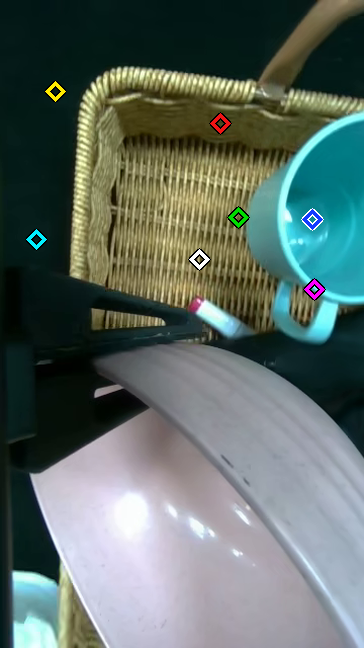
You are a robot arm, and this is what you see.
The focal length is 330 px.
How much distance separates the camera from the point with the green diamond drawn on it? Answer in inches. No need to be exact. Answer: Around 9 inches.
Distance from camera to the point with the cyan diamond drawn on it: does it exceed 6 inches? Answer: yes
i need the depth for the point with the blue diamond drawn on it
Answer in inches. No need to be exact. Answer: About 9 inches.
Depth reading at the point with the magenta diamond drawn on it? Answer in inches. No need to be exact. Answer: The camera is 6 inches from the point with the magenta diamond drawn on it.
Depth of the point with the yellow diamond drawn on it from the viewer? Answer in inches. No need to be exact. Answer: It's 8 inches away.
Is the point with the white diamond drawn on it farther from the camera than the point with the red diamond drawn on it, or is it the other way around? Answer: I'd go with the point with the white diamond drawn on it.
